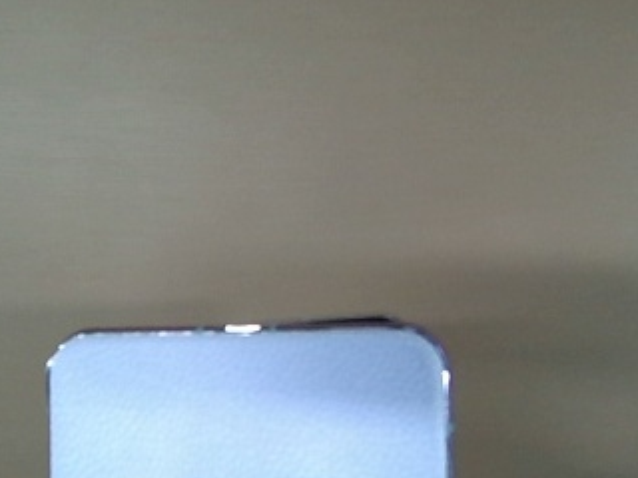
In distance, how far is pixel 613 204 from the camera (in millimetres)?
216

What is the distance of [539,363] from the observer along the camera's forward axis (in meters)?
0.218

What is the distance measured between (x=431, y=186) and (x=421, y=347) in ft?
0.321

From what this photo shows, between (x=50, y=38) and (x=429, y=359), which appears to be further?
(x=50, y=38)

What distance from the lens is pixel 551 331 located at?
21.7 cm

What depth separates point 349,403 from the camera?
126 mm

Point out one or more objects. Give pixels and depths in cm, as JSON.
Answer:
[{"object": "phone", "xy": [248, 473], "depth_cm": 12.6}]

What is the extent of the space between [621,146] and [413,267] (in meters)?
0.066

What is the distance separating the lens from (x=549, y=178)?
21.6 cm

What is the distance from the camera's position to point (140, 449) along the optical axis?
0.129m

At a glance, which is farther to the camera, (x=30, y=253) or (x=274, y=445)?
(x=30, y=253)

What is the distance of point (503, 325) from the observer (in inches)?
8.58

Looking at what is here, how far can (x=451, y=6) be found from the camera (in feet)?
0.706

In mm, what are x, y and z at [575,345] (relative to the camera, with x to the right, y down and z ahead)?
(72, 30, 218)

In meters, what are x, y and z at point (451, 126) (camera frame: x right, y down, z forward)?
(0.037, -0.031, 0.216)

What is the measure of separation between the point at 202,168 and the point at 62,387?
0.098m

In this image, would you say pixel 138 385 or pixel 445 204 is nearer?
pixel 138 385

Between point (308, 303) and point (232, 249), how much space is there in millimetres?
26
